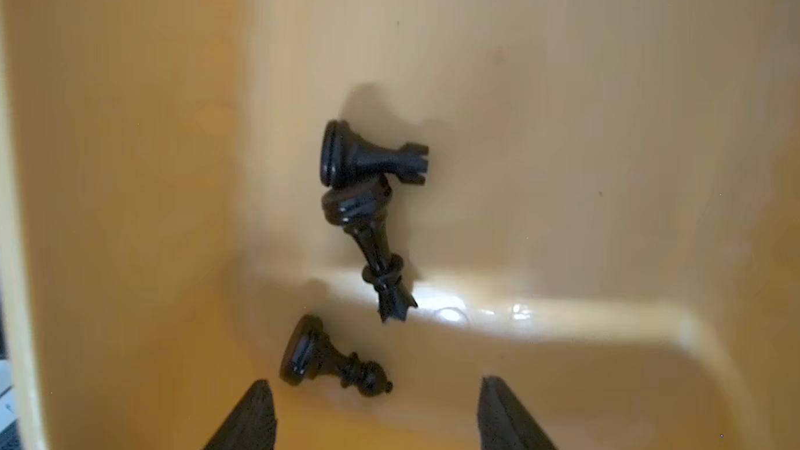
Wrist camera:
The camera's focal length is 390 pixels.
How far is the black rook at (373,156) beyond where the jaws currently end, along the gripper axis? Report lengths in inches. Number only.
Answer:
1.4
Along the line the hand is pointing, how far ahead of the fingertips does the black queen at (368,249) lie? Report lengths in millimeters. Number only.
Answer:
29
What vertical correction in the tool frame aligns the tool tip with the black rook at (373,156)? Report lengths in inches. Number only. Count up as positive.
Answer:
1.8
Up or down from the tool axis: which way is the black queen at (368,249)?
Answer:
up
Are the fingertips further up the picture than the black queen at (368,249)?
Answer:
nope
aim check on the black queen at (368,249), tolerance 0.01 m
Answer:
nope
